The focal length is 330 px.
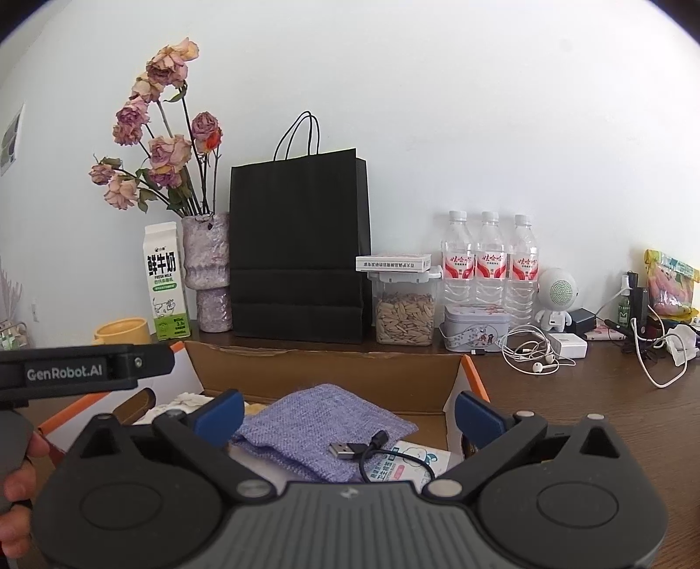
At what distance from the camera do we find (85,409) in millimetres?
202

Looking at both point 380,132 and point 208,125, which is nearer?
point 208,125

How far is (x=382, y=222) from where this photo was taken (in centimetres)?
59.7

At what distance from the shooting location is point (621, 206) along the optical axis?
1.539 feet

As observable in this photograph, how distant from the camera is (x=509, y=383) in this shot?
1.245 ft

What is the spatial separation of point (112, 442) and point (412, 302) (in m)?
0.475

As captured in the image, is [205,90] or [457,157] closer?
[457,157]

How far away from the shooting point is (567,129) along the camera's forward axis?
0.460 meters

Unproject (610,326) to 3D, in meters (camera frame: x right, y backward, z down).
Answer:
(0.527, -0.503, 0.020)

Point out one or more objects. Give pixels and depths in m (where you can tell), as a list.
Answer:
- black USB cable (372, 451)
- purple woven pouch (323, 420): 0.220 m
- printed packet (413, 467): 0.190 m

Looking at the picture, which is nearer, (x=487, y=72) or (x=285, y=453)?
(x=285, y=453)

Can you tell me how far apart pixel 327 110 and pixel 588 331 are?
67.1cm

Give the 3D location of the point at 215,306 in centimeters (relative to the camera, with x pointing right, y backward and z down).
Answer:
(-26.9, -60.9, -1.9)

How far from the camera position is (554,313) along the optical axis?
20.41 inches

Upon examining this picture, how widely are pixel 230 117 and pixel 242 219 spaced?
289mm

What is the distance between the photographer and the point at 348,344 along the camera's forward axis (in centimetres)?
54.2

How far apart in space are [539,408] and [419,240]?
381 millimetres

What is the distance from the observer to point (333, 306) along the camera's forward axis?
54.1 centimetres
